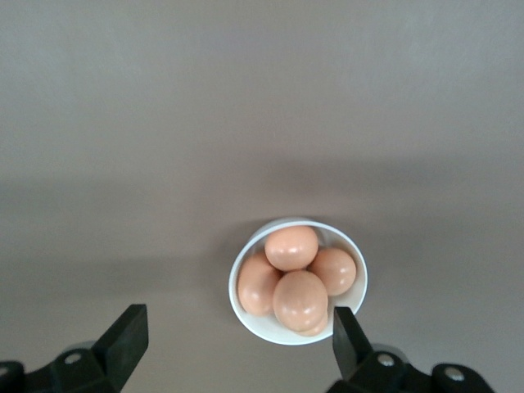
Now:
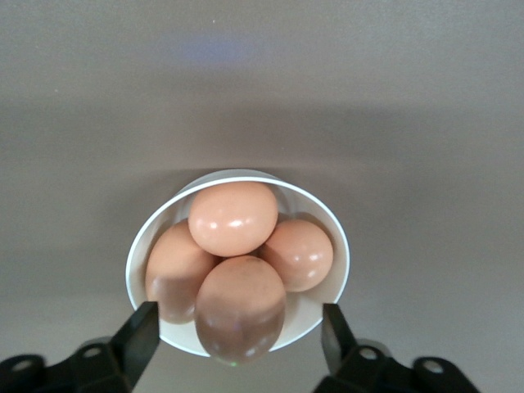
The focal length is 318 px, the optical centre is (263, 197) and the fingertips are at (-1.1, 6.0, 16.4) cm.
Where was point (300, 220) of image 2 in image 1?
[333, 248]
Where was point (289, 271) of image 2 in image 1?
[328, 281]
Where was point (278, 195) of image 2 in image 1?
[318, 232]
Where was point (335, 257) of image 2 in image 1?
[357, 272]
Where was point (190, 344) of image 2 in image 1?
[267, 331]
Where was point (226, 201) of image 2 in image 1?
[286, 237]
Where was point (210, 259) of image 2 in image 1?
[278, 273]
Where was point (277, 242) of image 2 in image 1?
[319, 262]
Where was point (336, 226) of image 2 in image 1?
[356, 251]
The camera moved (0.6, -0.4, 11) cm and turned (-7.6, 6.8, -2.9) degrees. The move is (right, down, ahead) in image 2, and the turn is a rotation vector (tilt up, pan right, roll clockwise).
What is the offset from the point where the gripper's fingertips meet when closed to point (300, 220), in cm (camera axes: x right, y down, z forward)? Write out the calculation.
Match in image 1: (333, 248)
Lens distortion: small
With the camera's turn undone = (333, 248) rotated by (7.6, -6.8, 2.9) degrees = (292, 207)
Shift in y = 207 − 220 = -13 px
Pixels from centre = 207 − 197 = 10 px
Depth = (focal length × move down − pixels from centre × move ahead) ÷ shift = (318 × (-0.4) − 10 × 11) ÷ (-13) = (-127.2 − 110) ÷ (-13) = -237.2 ÷ (-13) = 18.2 cm
Right of the camera = (x − centre x) × depth ÷ focal length = (300 − 263) × 18.2 ÷ 318 = 2.1 cm
Down from the camera = (y − centre y) × depth ÷ focal length = (220 − 197) × 18.2 ÷ 318 = 1.3 cm
From the fingertips = (right, down, depth) − fingertips = (2.1, 1.3, 18.2) − (-1.1, 6.0, 16.4) = (3.2, -4.7, 1.8) cm
Would the fingertips close on that exact spot? no
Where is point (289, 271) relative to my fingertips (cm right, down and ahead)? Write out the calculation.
Match in image 1: (328, 281)
Lens distortion: small
With the camera's turn undone = (328, 281) rotated by (7.6, -6.8, 2.9) degrees = (285, 238)
Shift in y = 238 − 271 = -33 px
Pixels from centre = 238 − 197 = 41 px
Depth = (focal length × move down − pixels from centre × move ahead) ÷ shift = (318 × (-0.4) − 41 × 11) ÷ (-33) = (-127.2 − 451) ÷ (-33) = -578.2 ÷ (-33) = 17.5 cm
Right of the camera = (x − centre x) × depth ÷ focal length = (289 − 263) × 17.5 ÷ 318 = 1.4 cm
Down from the camera = (y − centre y) × depth ÷ focal length = (271 − 197) × 17.5 ÷ 318 = 4.1 cm
From the fingertips = (right, down, depth) − fingertips = (1.4, 4.1, 17.5) − (-1.1, 6.0, 16.4) = (2.5, -1.9, 1.1) cm
Would the fingertips close on that exact spot? maybe
